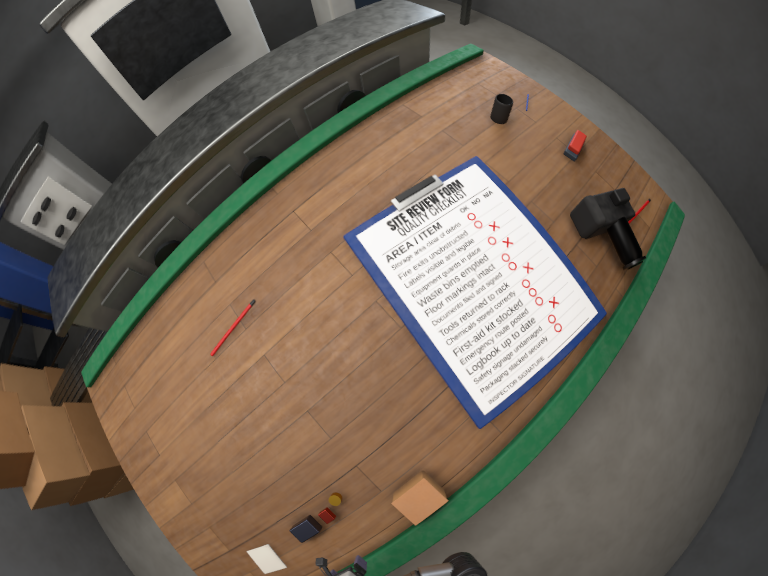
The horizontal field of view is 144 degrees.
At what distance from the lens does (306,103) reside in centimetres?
127.8

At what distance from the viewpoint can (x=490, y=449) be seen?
91.3 cm

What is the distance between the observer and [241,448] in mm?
968

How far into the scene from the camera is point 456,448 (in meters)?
0.926

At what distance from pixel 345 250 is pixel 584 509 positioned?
2.350 meters

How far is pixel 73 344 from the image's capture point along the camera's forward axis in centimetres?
206.7

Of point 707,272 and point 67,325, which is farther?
point 707,272

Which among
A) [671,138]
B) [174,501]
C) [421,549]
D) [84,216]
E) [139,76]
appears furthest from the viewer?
[671,138]

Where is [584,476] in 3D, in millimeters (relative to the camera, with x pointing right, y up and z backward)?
(1390, -1307, -1516)

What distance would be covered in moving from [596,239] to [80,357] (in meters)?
3.190

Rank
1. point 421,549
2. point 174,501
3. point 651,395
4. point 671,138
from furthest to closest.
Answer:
point 671,138
point 651,395
point 174,501
point 421,549

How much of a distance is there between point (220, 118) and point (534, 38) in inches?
157.94

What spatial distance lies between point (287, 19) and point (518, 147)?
10.938 ft

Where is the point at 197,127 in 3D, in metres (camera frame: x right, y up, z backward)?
(-0.845, 0.727, -1.074)

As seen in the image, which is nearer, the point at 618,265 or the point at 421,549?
the point at 421,549

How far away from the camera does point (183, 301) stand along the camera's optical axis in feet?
3.752

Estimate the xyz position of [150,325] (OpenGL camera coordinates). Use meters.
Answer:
(-1.086, -0.174, -1.128)

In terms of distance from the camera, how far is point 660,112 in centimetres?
205.6

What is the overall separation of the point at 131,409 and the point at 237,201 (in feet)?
3.690

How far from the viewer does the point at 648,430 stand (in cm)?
152.9

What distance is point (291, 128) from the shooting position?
1.277 metres

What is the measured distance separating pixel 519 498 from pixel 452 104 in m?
2.369

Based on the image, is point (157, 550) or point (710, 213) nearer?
point (157, 550)
